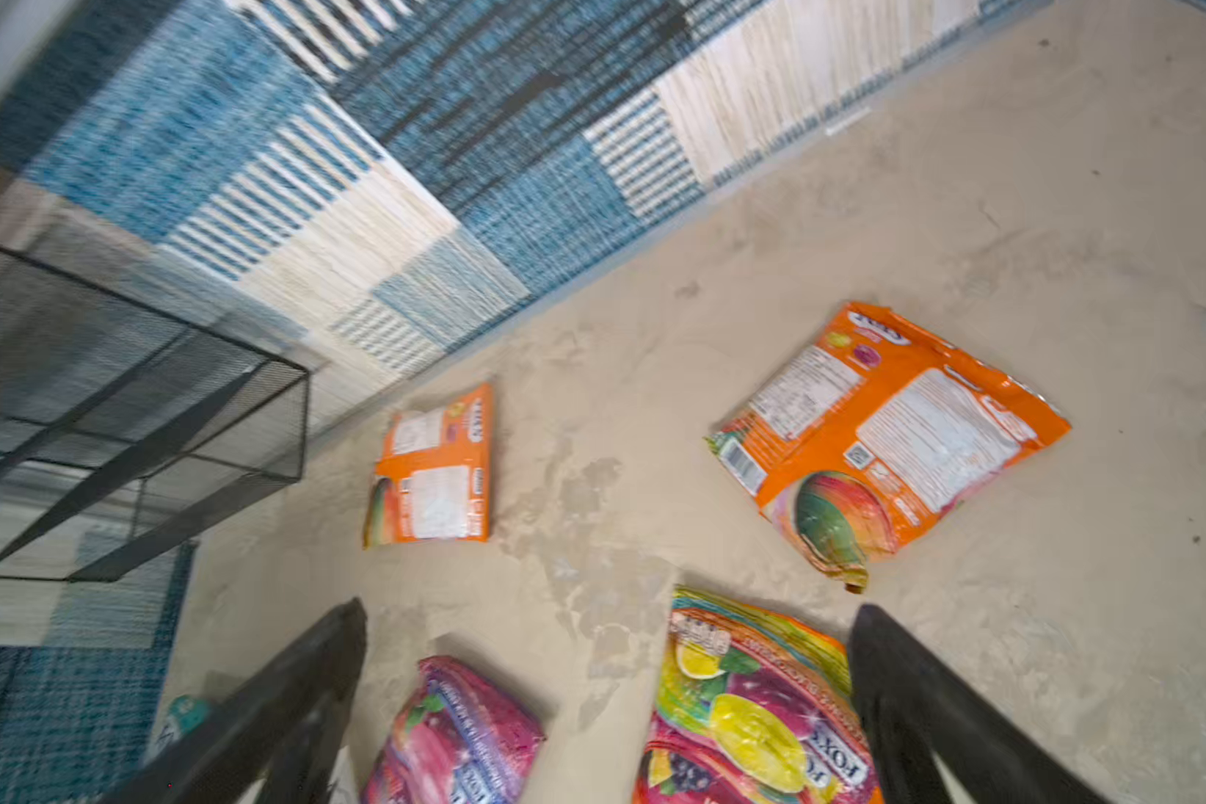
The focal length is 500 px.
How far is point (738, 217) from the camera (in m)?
0.441
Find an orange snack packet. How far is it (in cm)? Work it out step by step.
Position in the image: (885, 423)
Edge pixels: (783, 535), (969, 355)
Apparent size = √((969 − 783)² + (535 − 355)²) = 259 px
Actual size ≈ 15.1 cm
Distance = focal length × actual size ÷ apparent size = 500 × 15.1 ÷ 259 = 29.2 cm
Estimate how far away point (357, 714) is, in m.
0.426
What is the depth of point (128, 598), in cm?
65.7
